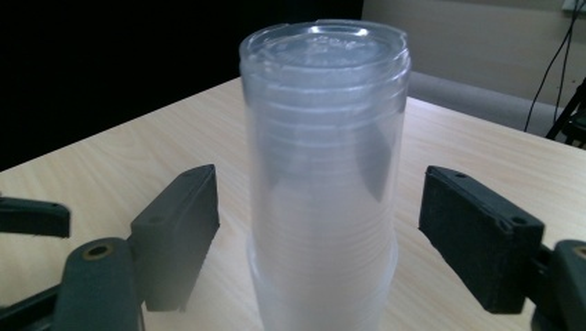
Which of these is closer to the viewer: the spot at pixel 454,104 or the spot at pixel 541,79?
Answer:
I'd say the spot at pixel 541,79.
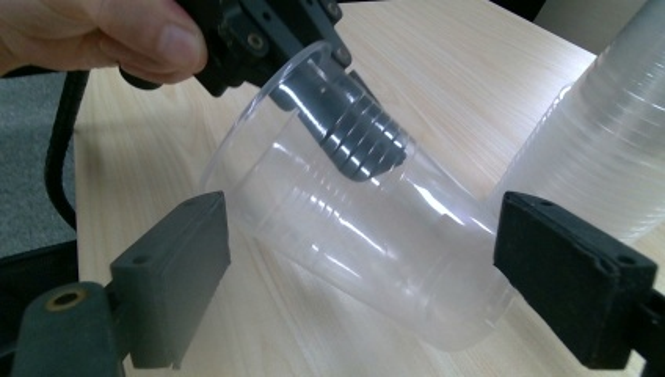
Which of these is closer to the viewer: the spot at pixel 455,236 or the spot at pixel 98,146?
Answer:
I'd say the spot at pixel 455,236.
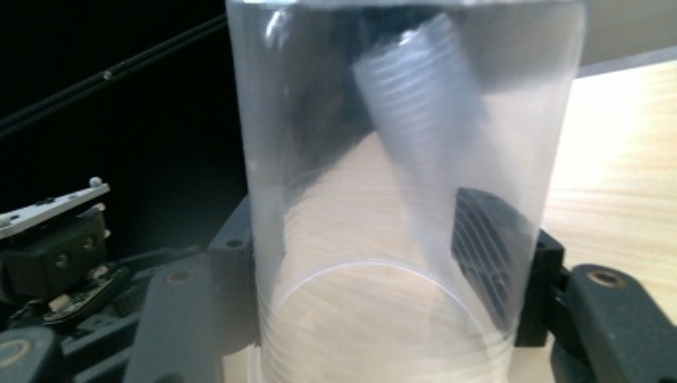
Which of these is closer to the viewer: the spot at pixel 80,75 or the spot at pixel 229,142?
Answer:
I'd say the spot at pixel 80,75.
